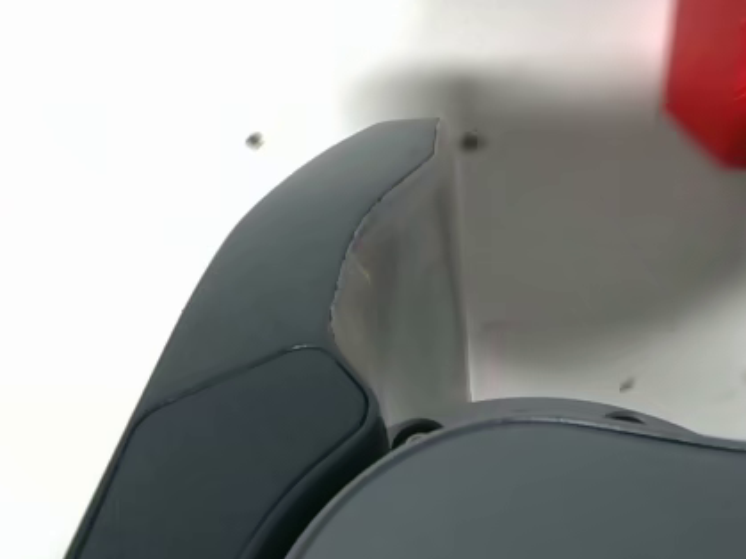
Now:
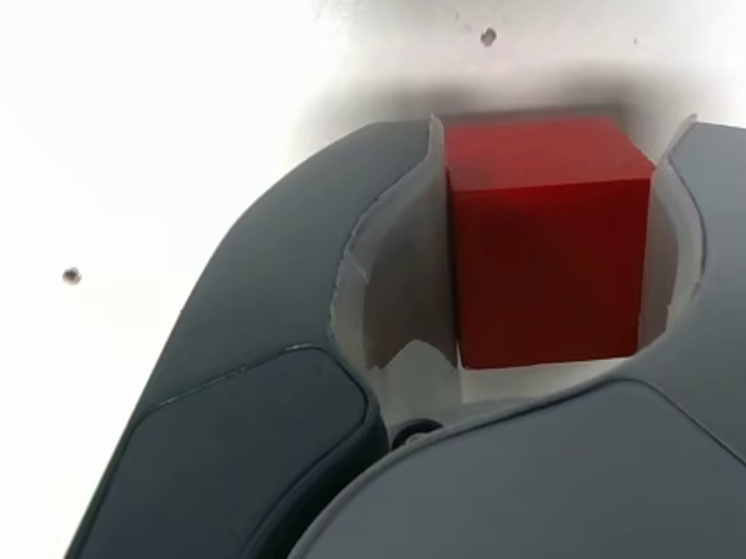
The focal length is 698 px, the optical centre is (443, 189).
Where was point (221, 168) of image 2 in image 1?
[413, 43]
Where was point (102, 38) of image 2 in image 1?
out of view
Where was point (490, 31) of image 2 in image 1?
out of view
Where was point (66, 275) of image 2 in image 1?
[250, 136]
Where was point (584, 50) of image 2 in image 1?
out of view
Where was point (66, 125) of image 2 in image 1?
out of view
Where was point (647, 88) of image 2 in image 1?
out of view
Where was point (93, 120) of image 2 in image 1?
out of view
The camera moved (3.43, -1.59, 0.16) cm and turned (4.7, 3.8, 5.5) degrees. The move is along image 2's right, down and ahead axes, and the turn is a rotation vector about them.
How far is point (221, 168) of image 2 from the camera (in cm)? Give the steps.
Same point in image 1: (413, 43)
Lens distortion: small
Corrected for the turn = (413, 43) rotated by (-4.7, -3.8, -5.5) degrees = (356, 107)
Parallax in x = 356 - 221 = 135 px
Pixels from centre = 356 - 443 = -87 px
Depth = (focal length · move right - pixels from centre · move ahead) / parallax = (698 · 3.43 - (-87) · 0.16) / 135 = (2394.14 - (-13.92)) / 135 = 2408.06 / 135 = 17.8 cm
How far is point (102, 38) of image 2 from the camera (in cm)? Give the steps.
Same point in image 1: out of view, so can't triangulate
Estimated depth ≈ 16.3 cm
